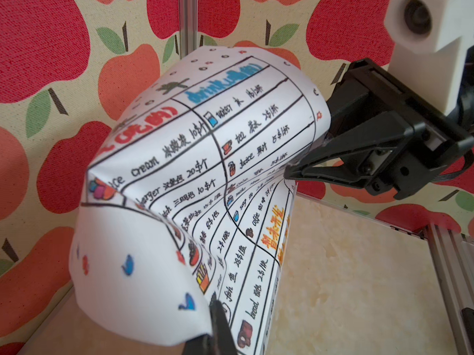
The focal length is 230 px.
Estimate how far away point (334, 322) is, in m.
0.44
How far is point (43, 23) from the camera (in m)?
0.30
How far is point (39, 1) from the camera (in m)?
0.29
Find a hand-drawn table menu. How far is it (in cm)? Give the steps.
Pixel: (188, 196)
Edge pixels: (154, 343), (235, 48)
Size in the image = √((235 - 154)² + (343 - 48)²) = 306 px
Real size ≈ 15.9 cm
Distance from the camera = focal length · real size / size in the image = 230 · 15.9 / 306 = 12.0 cm
